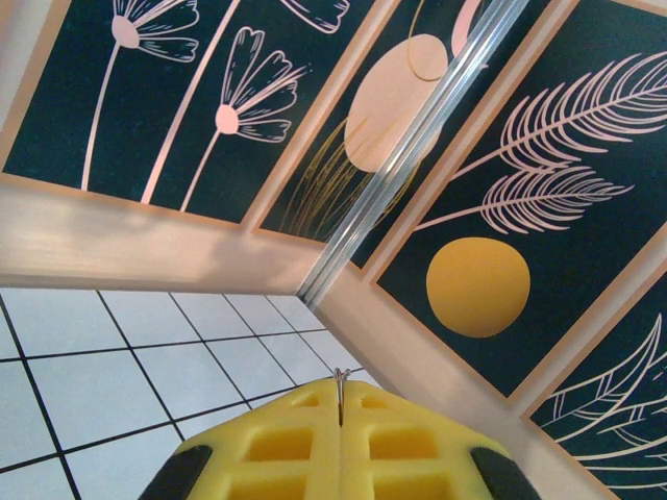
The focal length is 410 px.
depth from camera for the point at (499,67)
A rough figure will do. 736 millimeters
What's the camera's distance to the point at (206,206)? A rough figure will do. 568 millimeters
the depth at the point at (626,286)? A rough figure will do. 609 millimeters
camera to the point at (249,296) distance pls
A rough figure will do. 704 millimeters
Compute the depth of the point at (316,133) in camera coordinates. A rough figure will do. 628 millimeters
